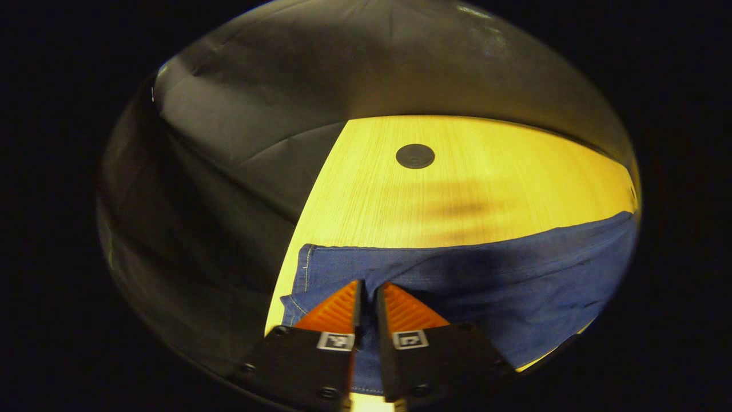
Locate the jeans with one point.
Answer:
[469,281]

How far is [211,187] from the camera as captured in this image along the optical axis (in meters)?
0.409
